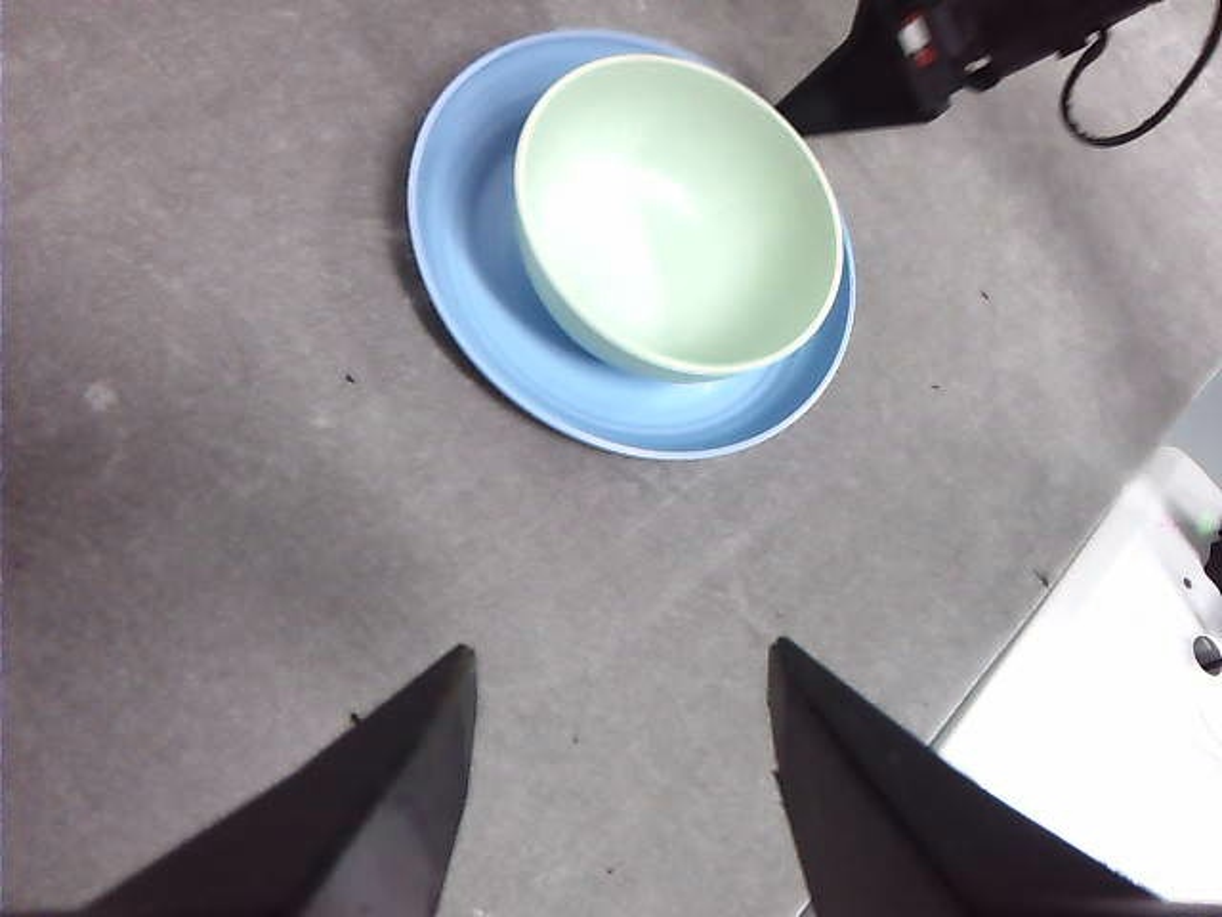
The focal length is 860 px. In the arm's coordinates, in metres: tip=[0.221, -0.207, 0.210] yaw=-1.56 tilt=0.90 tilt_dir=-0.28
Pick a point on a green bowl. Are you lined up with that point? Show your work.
Green bowl: pixel (680, 230)
Going straight down, the gripper lands at: (434, 813)
Error right in the picture ≈ 0.090 m
Error up in the picture ≈ 0.262 m
Picture right, in the arm's axes = (cos(yaw), sin(yaw)) = (cos(-1.56), sin(-1.56)) = (0.011, -1.000)
Picture up, in the arm's axes = (-sin(yaw), cos(yaw)) = (1.000, 0.011)
Move = error right × picture right + error up × picture up = 0.090 × (0.011, -1.000) + 0.262 × (1.000, 0.011) = (0.263, -0.087) m
Target = tip + move = (0.221, -0.207) + (0.263, -0.087) = (0.484, -0.294) m
Distance to move = √(0.263² + (-0.087)²) = 0.277 m
Lined up (within 0.02 m)? 0.277 ≥ 0.02, so no
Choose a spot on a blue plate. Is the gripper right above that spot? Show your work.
Blue plate: pixel (461, 180)
Going straight down, the gripper lands at: (434, 813)
Error right in the picture ≈ -0.016 m (measured parallel to the ground, though from here the point appears right of the landing spot)
Error up in the picture ≈ 0.242 m
Picture right, in the arm's axes = (cos(yaw), sin(yaw)) = (cos(-1.56), sin(-1.56)) = (0.011, -1.000)
Picture up, in the arm's axes = (-sin(yaw), cos(yaw)) = (1.000, 0.011)
Move = error right × picture right + error up × picture up = -0.016 × (0.011, -1.000) + 0.242 × (1.000, 0.011) = (0.242, 0.019) m
Target = tip + move = (0.221, -0.207) + (0.242, 0.019) = (0.463, -0.188) m
Distance to move = √(0.242² + 0.019²) = 0.243 m
Lined up (within 0.02 m)? 0.243 ≥ 0.02, so no
